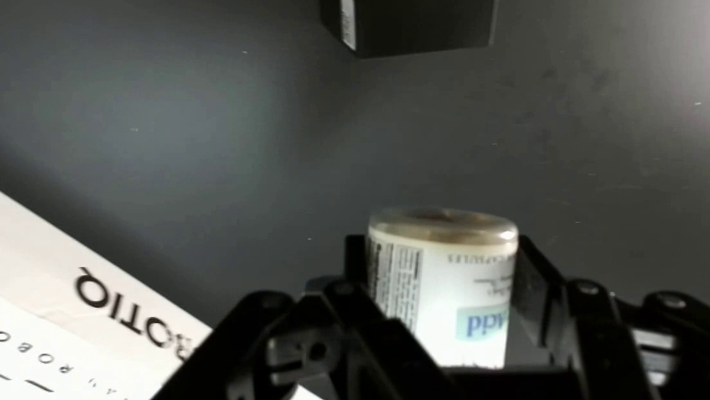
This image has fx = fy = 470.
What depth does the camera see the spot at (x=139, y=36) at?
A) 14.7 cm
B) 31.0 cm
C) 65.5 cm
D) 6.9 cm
B
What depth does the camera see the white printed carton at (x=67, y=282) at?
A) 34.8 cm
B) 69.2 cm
A
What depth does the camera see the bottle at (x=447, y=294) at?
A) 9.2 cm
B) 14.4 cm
B
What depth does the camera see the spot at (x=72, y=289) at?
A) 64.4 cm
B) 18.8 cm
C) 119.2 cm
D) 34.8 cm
D
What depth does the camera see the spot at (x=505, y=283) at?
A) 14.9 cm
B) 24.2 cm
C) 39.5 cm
A
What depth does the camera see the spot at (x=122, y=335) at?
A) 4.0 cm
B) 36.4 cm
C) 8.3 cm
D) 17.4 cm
B
